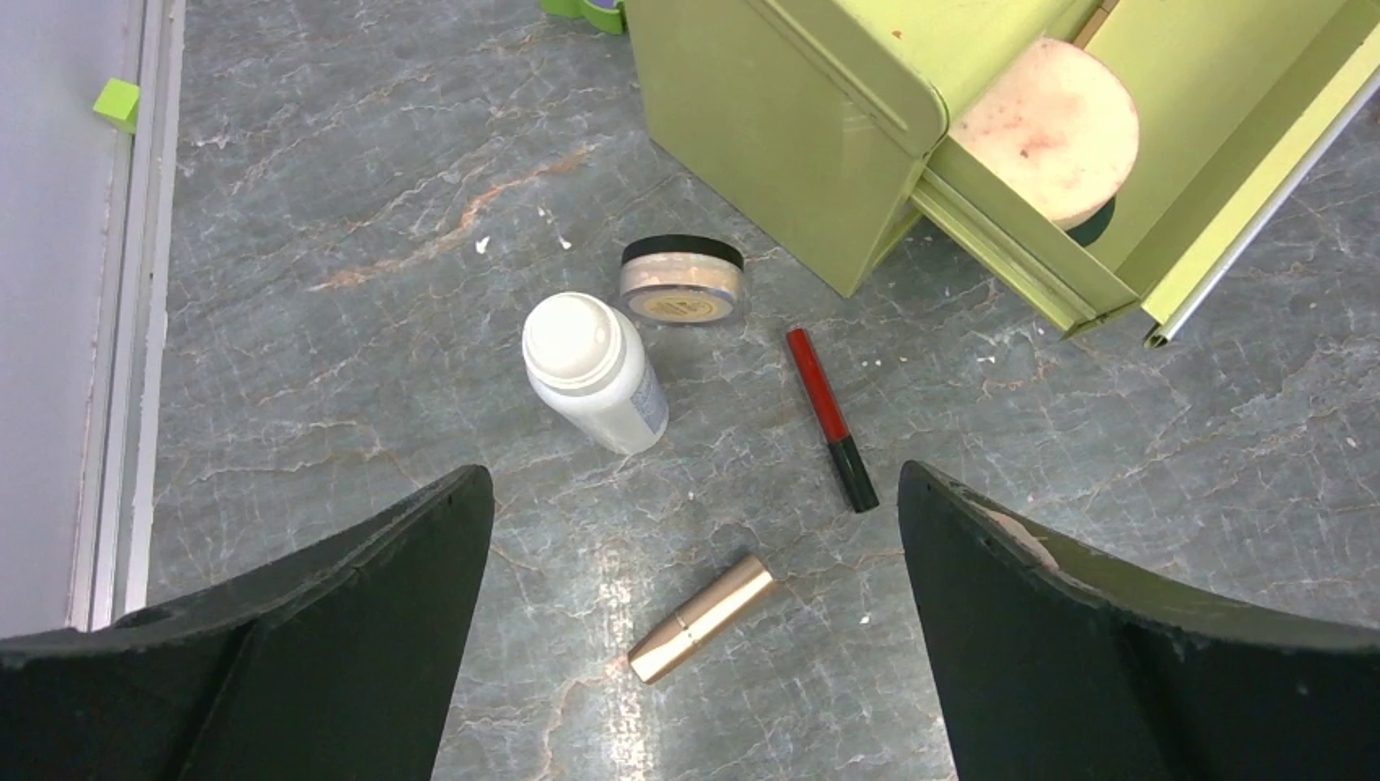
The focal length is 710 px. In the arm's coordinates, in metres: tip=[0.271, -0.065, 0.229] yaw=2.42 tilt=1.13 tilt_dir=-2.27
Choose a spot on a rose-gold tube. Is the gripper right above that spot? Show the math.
Rose-gold tube: at (702, 617)
Going straight down, the gripper lands at: (714, 533)
Gap right in the image ≈ -0.005 m
Gap up in the image ≈ -0.041 m
Image right, in the arm's axes = (cos(yaw), sin(yaw)) = (cos(2.42), sin(2.42)) = (-0.751, 0.661)
Image up, in the arm's axes = (-sin(yaw), cos(yaw)) = (-0.661, -0.751)
Move = gap right · image right + gap up · image up = -0.005 · (-0.751, 0.661) + (-0.041) · (-0.661, -0.751) = (0.031, 0.027) m
Target = tip + move = (0.271, -0.065) + (0.031, 0.027) = (0.302, -0.038) m
Distance to move = √(0.031² + 0.027²) = 0.041 m
Lined up (within 0.02 m)? 0.041 ≥ 0.02, so no
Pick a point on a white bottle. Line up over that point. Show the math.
White bottle: at (591, 375)
Going straight down, the gripper lands at: (714, 533)
Gap right in the image ≈ -0.037 m
Gap up in the image ≈ 0.045 m
Image right, in the arm's axes = (cos(yaw), sin(yaw)) = (cos(2.42), sin(2.42)) = (-0.751, 0.661)
Image up, in the arm's axes = (-sin(yaw), cos(yaw)) = (-0.661, -0.751)
Move = gap right · image right + gap up · image up = -0.037 · (-0.751, 0.661) + 0.045 · (-0.661, -0.751) = (-0.002, -0.058) m
Target = tip + move = (0.271, -0.065) + (-0.002, -0.058) = (0.269, -0.123) m
Distance to move = √((-0.002)² + (-0.058)²) = 0.058 m
Already lined up (within 0.02 m)? 0.058 ≥ 0.02, so no
